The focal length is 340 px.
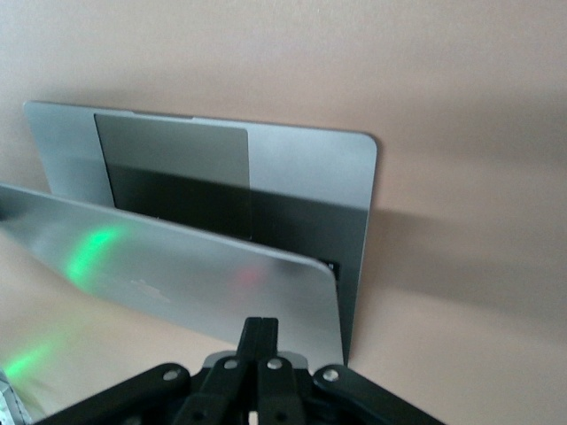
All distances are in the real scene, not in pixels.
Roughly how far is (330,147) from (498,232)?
0.113 m

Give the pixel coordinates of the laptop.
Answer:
(221, 230)

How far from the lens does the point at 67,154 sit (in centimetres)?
30.1

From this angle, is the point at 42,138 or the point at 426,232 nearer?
the point at 426,232

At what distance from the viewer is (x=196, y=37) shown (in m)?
0.219

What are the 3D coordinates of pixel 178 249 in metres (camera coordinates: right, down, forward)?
(-0.067, 0.022, 0.213)

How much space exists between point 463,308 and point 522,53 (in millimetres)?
158

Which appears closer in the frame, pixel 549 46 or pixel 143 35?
pixel 549 46

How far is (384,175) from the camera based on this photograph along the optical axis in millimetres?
213

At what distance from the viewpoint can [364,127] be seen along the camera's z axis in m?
0.205

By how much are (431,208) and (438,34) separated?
0.319 ft

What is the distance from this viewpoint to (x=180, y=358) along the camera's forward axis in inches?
15.31

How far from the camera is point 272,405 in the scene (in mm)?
89

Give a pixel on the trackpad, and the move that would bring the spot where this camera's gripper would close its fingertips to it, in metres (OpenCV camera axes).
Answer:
(173, 164), offset (-0.075, -0.097, 0.096)

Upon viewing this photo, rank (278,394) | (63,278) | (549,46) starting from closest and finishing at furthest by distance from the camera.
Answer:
1. (278,394)
2. (549,46)
3. (63,278)

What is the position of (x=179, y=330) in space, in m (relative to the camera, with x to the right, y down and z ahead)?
(-0.113, 0.124, 0.362)

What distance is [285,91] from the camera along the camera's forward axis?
8.38 inches

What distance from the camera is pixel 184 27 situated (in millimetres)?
219

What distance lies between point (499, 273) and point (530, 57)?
125 mm
